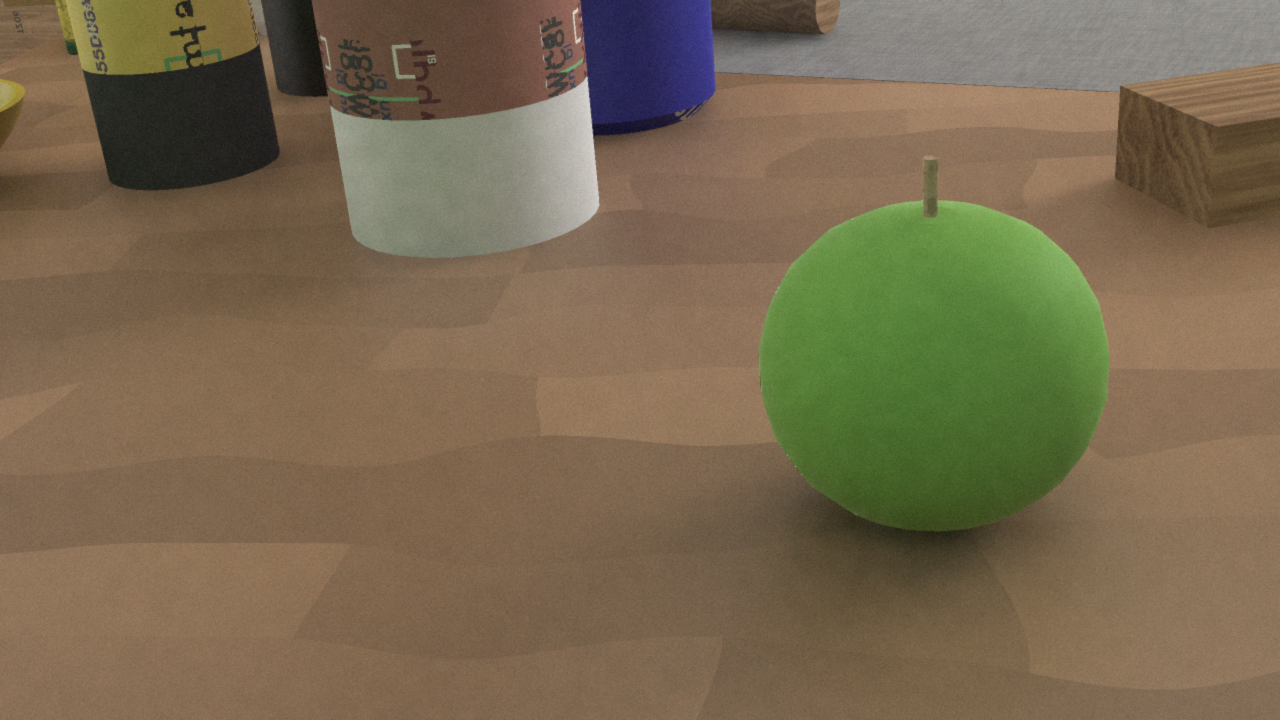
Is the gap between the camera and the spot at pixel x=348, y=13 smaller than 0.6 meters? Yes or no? yes
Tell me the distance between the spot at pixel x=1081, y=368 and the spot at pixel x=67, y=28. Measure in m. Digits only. 0.617
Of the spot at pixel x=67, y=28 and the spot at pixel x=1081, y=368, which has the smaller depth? spot at pixel x=1081, y=368
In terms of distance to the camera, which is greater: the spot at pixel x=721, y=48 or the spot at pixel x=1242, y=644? spot at pixel x=721, y=48
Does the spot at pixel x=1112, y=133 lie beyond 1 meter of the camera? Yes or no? no
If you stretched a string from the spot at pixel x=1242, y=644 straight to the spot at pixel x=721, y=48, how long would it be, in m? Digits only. 0.438
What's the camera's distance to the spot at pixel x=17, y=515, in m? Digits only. 0.295
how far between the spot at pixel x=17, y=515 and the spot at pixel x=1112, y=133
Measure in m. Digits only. 0.344
